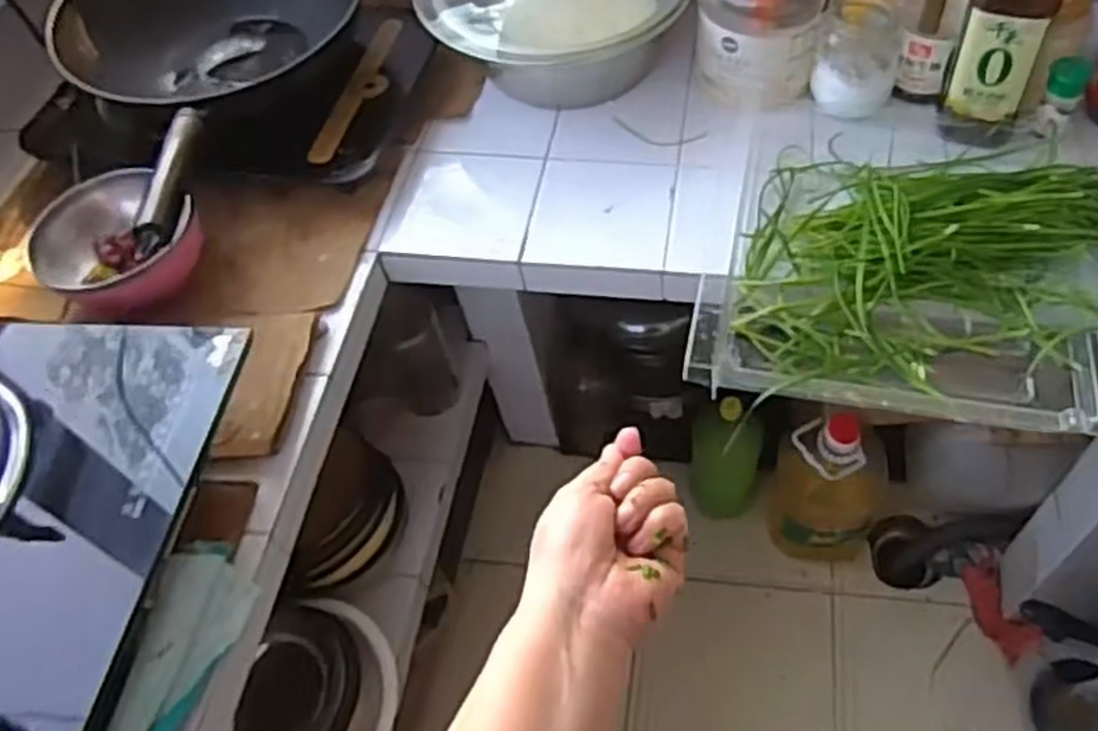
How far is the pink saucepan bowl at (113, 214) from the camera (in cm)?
84.3
